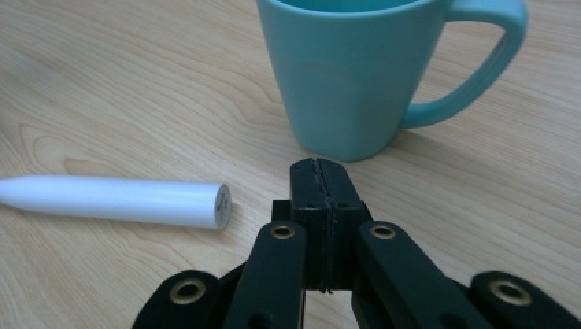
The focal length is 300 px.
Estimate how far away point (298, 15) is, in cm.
10.7
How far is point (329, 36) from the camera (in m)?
0.109
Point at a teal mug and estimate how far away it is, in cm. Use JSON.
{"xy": [351, 47], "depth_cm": 11.1}
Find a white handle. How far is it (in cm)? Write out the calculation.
Pixel: (188, 203)
Edge pixels: (114, 218), (116, 178)
Size in the image = sqrt((116 - 114)^2 + (218 - 178)^2) = 40 px
Actual size ≈ 2.3 cm
Depth = focal length * actual size / size in the image = 300 * 2.3 / 40 = 17.2 cm
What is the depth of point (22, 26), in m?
0.342
